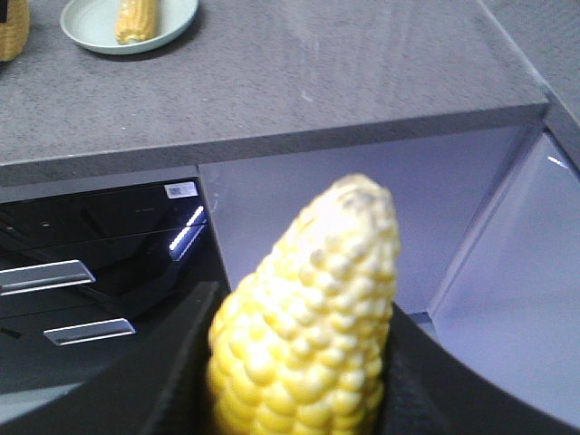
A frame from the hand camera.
Operator: Locate the green plate and estimate the distance from the camera (cm).
Robot: (178, 24), 70.6 cm
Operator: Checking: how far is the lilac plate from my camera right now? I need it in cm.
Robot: not in view
Operator: How far apart, point to point, are the point at (289, 184) and the point at (33, 185)? I need it in cm.
Robot: 35.1 cm
Operator: depth of the point at (261, 37)
I need it in cm.
Robot: 68.4 cm
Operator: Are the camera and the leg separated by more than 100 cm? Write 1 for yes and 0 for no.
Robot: not visible
